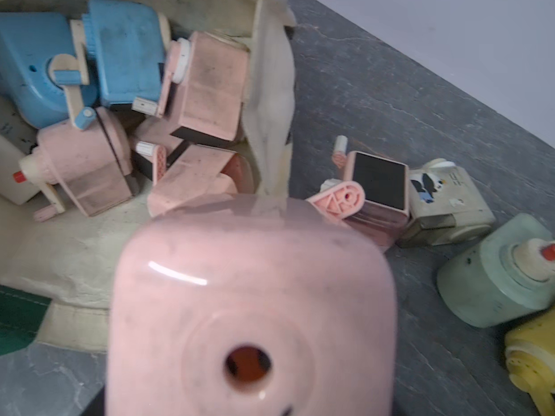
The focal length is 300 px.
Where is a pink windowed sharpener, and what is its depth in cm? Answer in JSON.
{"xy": [252, 340], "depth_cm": 5.6}
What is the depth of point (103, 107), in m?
0.264
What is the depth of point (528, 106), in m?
0.381
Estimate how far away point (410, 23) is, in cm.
45.3
